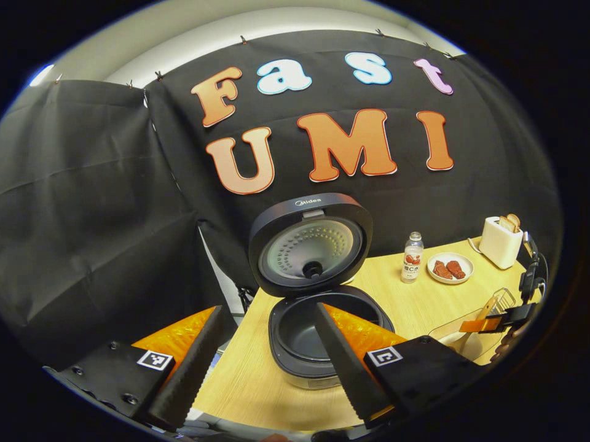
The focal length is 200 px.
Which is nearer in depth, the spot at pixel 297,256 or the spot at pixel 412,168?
Looks like the spot at pixel 297,256.
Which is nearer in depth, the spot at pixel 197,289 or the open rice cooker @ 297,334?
Looks like the open rice cooker @ 297,334.
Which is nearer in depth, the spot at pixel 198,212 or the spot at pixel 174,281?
Looks like the spot at pixel 174,281.
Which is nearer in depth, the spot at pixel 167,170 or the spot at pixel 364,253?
Looks like the spot at pixel 364,253.
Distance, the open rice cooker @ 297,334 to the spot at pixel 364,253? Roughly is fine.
Roughly 0.29 m in a straight line.
